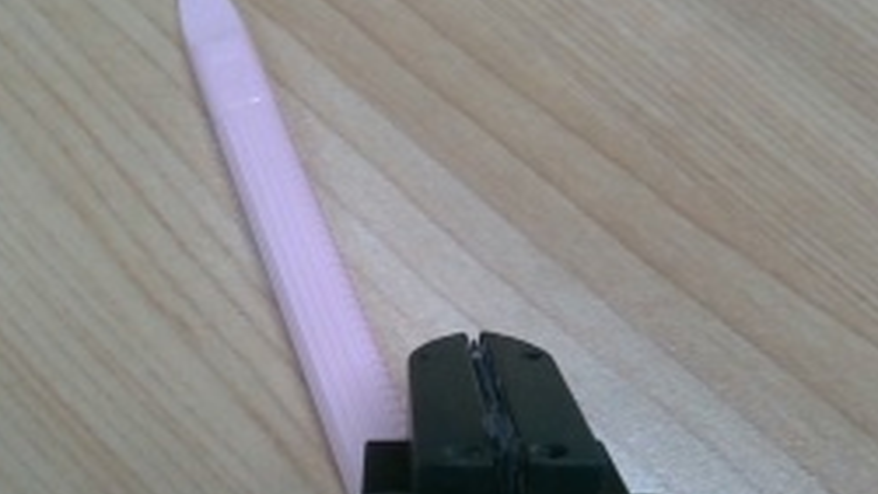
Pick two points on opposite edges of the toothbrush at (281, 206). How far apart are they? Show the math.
Physical size ~ 1.3 cm
Opposite edges: (245, 220), (311, 196)
Apparent size = sqrt((311 - 245)**2 + (220 - 196)**2) = 70 px
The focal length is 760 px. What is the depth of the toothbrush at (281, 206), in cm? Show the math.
Depth = focal length * physical size / apparent size = 760 * 1.3 / 70 = 14.1 cm
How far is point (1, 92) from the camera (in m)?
0.154
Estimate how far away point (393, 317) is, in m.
0.128
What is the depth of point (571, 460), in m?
0.074
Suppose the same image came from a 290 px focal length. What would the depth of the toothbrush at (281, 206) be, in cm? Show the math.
Depth = focal length * physical size / apparent size = 290 * 1.3 / 70 = 5.4 cm
